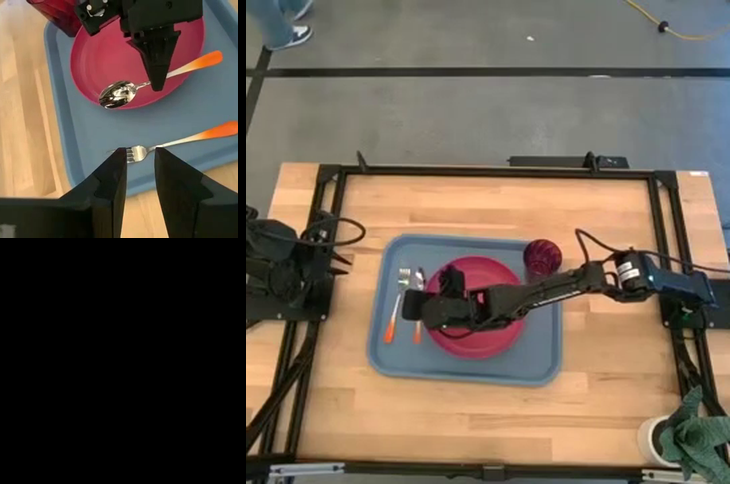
Let me know if the spoon at column 134, row 87 or the orange handle at column 203, row 61 is nearer to the fingertips.
the spoon
my fingertips and the fork at column 184, row 140: how far apart?
approx. 241 mm
